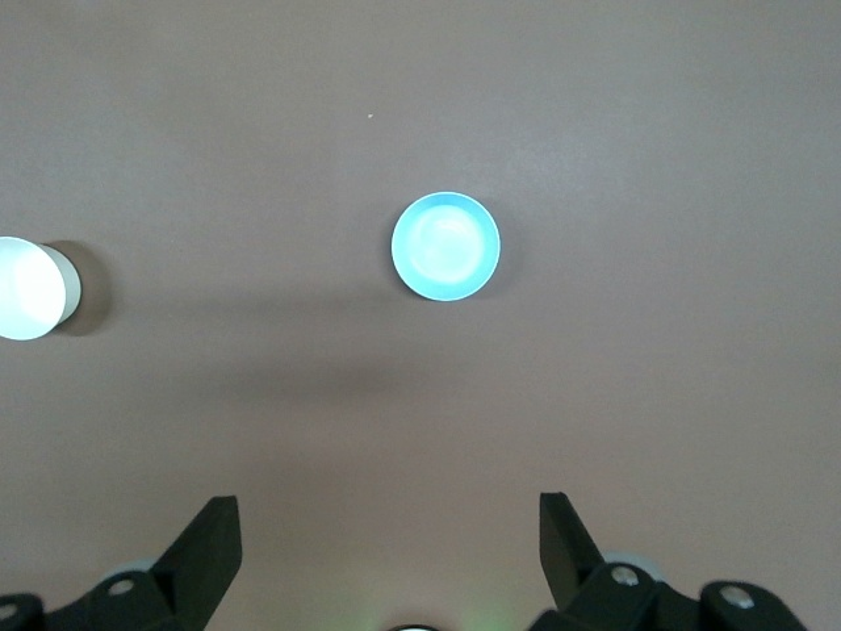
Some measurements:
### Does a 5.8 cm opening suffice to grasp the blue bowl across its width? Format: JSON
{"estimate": false}

